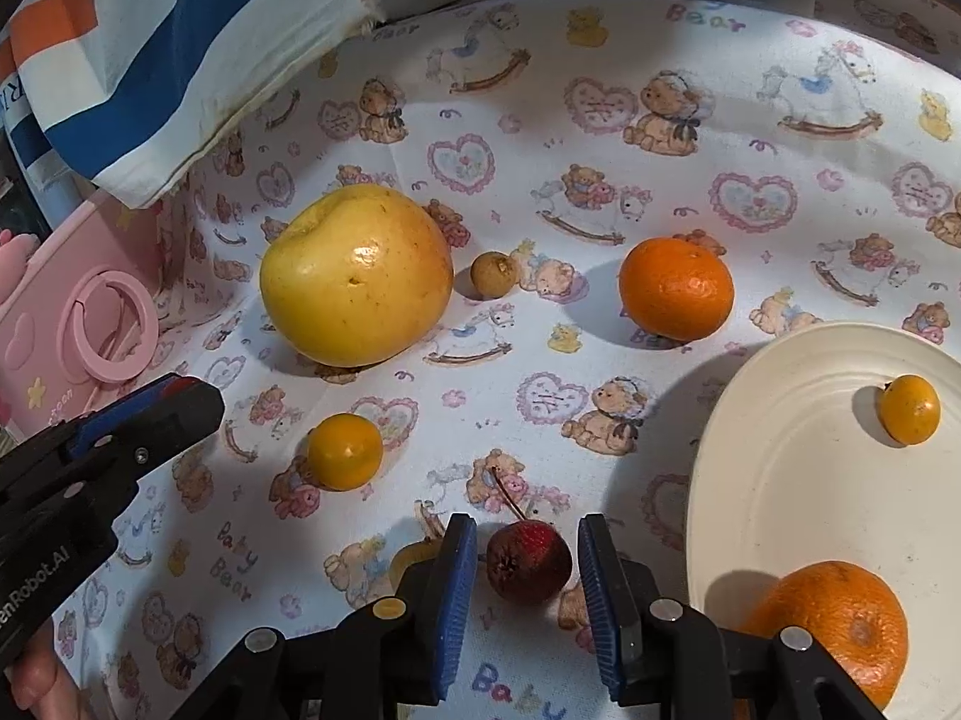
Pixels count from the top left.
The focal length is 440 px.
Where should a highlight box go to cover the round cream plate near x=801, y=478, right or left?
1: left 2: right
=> 2
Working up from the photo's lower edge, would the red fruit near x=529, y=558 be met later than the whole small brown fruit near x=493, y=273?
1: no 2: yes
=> 1
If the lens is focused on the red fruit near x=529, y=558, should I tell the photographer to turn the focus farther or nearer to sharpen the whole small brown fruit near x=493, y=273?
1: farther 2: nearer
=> 1
